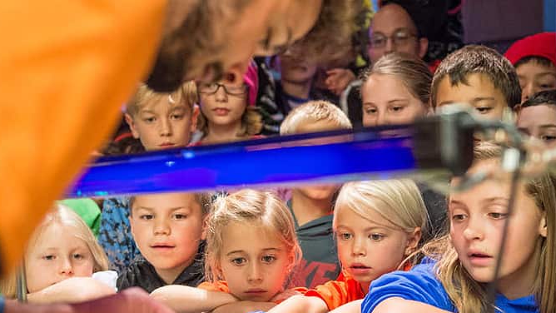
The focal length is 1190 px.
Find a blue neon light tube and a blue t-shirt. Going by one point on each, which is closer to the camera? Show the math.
Blue neon light tube: at (253, 164), depth ≈ 128.6 cm
Blue t-shirt: at (439, 298), depth ≈ 206.7 cm
Comparison: 128.6 < 206.7
Answer: blue neon light tube
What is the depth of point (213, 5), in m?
1.088
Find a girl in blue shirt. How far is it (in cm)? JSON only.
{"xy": [469, 270], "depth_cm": 205.6}
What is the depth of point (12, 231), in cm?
96.2
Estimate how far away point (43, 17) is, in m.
0.963
